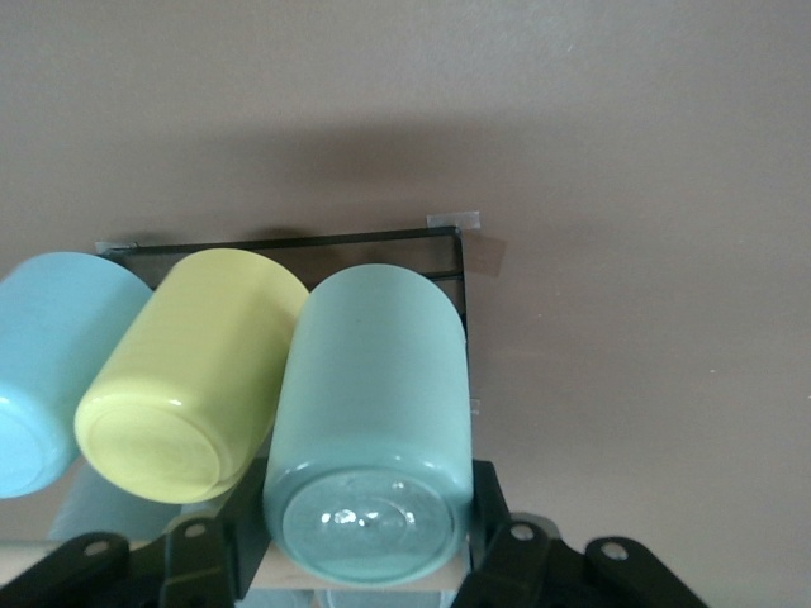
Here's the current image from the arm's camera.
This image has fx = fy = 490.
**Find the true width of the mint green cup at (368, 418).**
About 5.8 centimeters.

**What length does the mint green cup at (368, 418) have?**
About 10.5 centimeters.

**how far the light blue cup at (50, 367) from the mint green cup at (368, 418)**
About 12.5 centimeters.

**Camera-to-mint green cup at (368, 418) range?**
About 12.8 centimeters.

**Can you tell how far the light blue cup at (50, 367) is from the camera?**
About 17.2 centimeters.

